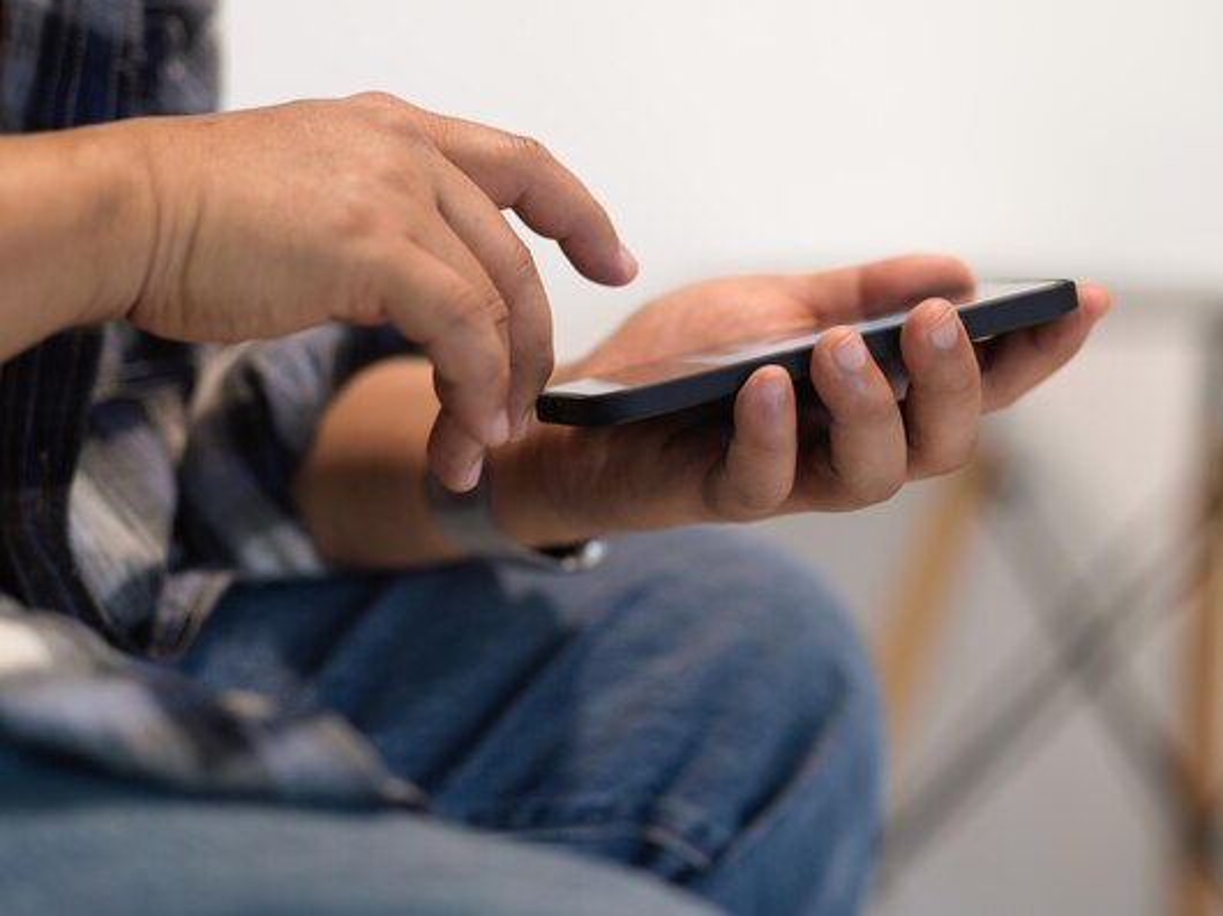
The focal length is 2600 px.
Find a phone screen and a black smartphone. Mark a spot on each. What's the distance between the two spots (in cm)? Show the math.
Phone screen: pixel (774, 342), depth ≈ 69.1 cm
Black smartphone: pixel (783, 351), depth ≈ 65.5 cm
Difference in the image plane ≈ 0.3 cm
Depth difference = 69.1 - 65.5 = 3.6 cm
Total distance = √(difference in the image plane² + depth difference²) = √(0.3² + 3.6²) = 3.6 cm
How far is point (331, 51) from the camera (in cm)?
71.5
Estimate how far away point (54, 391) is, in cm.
70.8
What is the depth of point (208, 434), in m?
0.810
